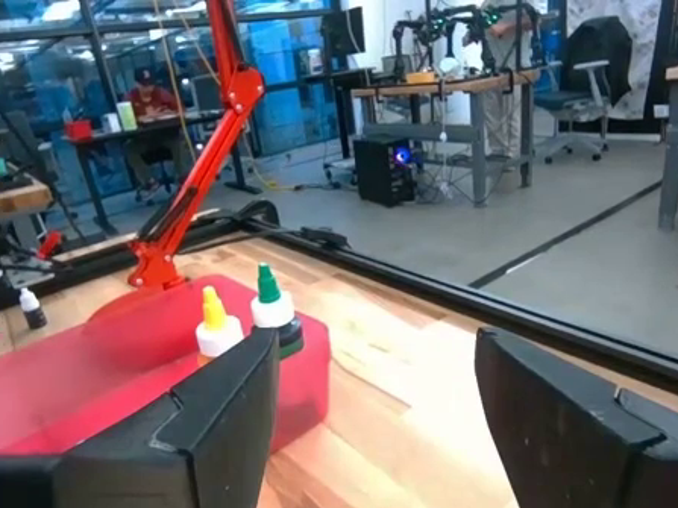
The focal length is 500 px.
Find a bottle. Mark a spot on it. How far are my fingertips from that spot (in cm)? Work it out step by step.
Where the fingertips would meet: at (388, 358), depth ≈ 10.9 cm
Bottle: at (273, 310), depth ≈ 31.7 cm
Ahead = object depth - fingertip depth = 31.7 - 10.9 = 20.8 cm
Right of the fingertips ≈ -5.3 cm
Down from the fingertips ≈ 0.4 cm
Distance = √(ahead² + right² + down²) = √(20.8² + (-5.3)² + 0.4²) = 21.5 cm
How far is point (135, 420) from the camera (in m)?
0.066
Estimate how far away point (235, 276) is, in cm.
62.9
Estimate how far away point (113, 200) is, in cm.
371.6
